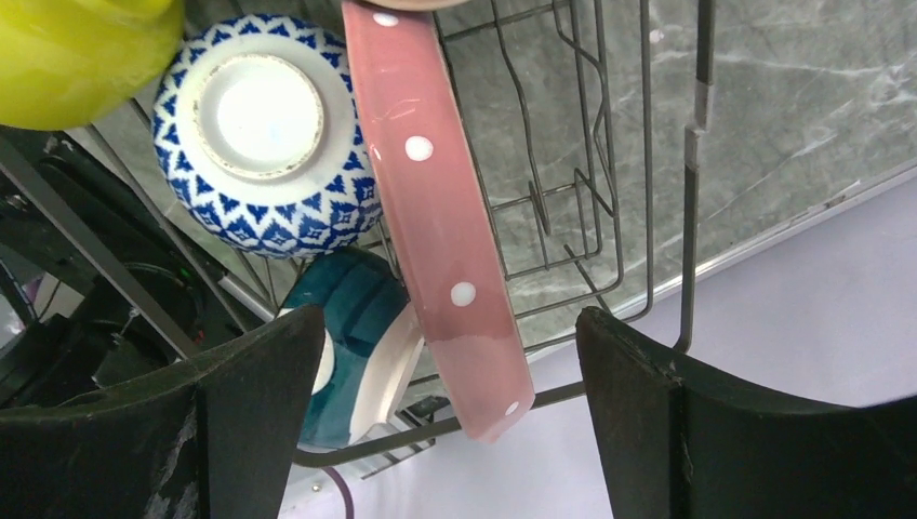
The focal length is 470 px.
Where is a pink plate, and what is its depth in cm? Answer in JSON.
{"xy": [434, 210], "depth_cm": 12.4}
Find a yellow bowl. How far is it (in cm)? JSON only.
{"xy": [87, 49], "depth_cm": 15.2}
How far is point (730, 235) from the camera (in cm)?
37.7
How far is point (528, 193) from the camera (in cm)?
32.6
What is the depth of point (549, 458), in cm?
40.3
